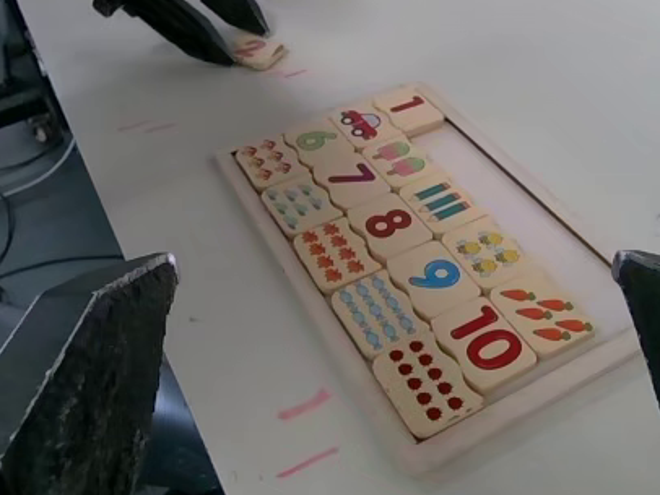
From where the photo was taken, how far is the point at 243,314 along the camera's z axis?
264 mm

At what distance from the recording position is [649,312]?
9.1 cm

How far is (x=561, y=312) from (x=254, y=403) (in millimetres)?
124

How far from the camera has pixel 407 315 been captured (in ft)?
0.82

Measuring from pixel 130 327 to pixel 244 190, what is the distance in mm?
232

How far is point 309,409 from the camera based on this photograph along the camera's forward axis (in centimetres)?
23.2

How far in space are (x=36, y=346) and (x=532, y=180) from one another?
272 millimetres

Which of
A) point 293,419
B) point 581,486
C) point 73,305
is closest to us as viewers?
point 73,305

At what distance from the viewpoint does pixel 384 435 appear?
22.2 cm

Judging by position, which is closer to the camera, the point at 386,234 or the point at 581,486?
the point at 581,486

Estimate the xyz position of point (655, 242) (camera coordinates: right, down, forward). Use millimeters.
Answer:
(141, -2, 271)

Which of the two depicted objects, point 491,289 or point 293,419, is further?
point 491,289

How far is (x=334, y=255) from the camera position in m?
0.28

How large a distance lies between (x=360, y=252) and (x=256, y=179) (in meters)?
0.07

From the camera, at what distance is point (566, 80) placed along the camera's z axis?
14.06 inches

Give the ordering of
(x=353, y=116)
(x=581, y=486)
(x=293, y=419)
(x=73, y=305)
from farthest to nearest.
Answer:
(x=353, y=116) → (x=293, y=419) → (x=581, y=486) → (x=73, y=305)

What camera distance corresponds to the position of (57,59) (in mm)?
422

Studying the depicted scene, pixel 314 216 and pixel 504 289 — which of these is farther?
pixel 314 216

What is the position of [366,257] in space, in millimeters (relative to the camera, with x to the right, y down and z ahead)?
(16, 4, 274)

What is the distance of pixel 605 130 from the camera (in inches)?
12.77

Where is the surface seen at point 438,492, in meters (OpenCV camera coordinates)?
(0.035, 0.080, 0.208)

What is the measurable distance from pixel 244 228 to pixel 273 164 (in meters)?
0.04

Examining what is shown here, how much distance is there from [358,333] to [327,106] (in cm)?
16.0
